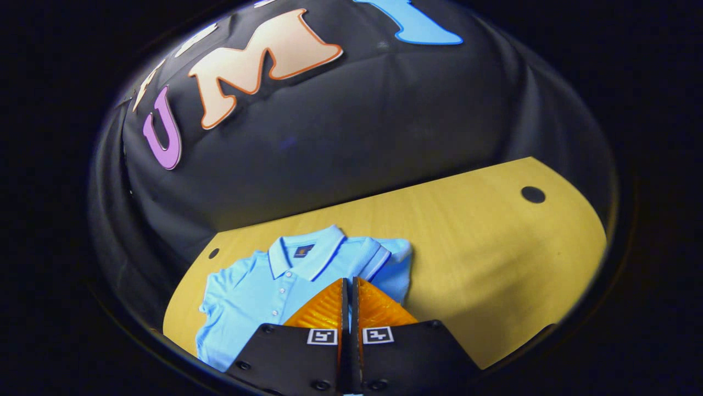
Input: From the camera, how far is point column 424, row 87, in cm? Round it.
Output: 24
